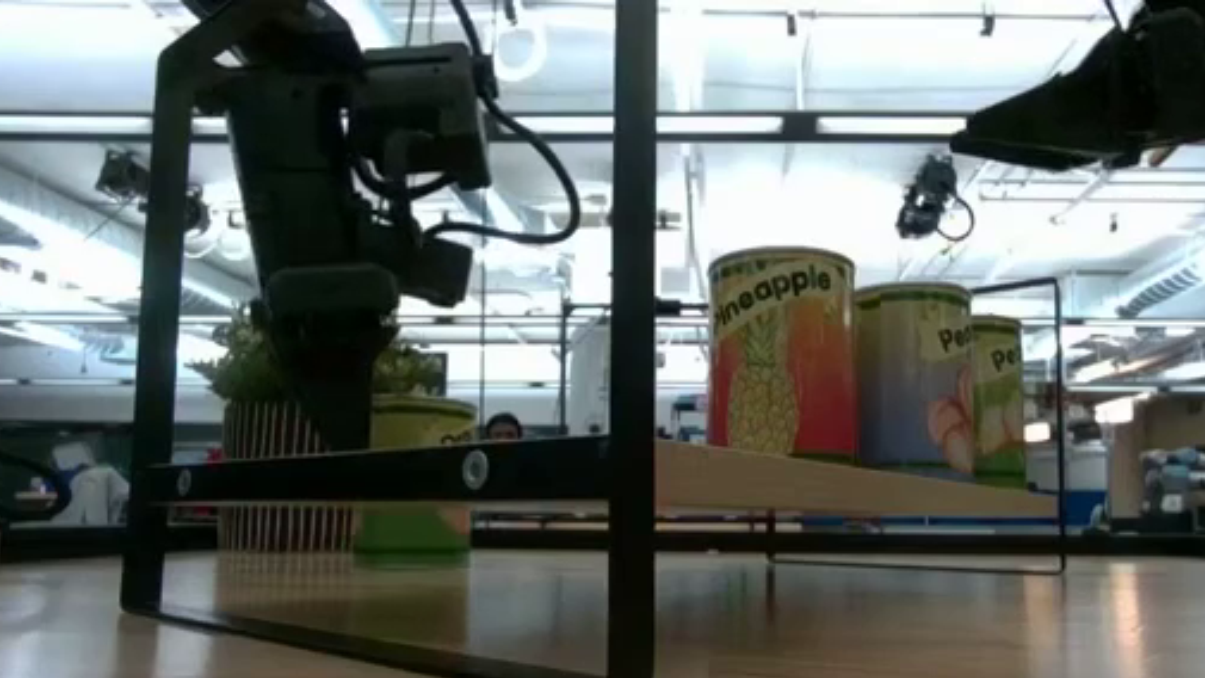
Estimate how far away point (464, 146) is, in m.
0.426
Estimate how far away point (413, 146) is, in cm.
41.9
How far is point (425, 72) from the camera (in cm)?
41.5
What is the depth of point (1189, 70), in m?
0.349
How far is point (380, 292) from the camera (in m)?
0.363
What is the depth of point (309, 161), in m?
0.406
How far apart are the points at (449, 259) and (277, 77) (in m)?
0.121
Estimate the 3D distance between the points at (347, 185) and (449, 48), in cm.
9.6
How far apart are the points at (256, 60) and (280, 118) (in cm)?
5.7
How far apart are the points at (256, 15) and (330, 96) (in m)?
0.047
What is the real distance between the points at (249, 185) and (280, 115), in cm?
3.9
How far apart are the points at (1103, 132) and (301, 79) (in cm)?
41.4
